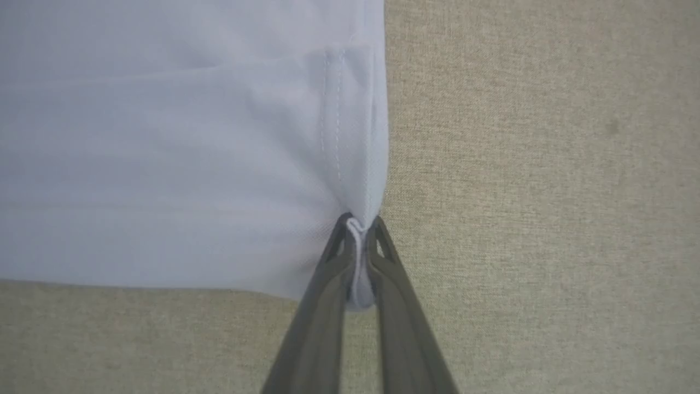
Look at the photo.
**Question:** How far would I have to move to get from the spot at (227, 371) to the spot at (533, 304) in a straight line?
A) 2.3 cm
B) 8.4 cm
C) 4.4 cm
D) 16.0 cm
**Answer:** D

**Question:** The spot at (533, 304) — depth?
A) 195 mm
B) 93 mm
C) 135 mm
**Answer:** C

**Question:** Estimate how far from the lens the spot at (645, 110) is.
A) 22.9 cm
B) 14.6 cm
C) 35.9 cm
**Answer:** B

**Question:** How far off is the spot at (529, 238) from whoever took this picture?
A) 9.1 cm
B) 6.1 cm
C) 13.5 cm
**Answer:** C

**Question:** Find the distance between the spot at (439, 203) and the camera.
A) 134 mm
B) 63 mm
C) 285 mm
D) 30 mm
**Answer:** A

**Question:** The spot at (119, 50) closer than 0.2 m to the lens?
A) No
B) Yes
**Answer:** B

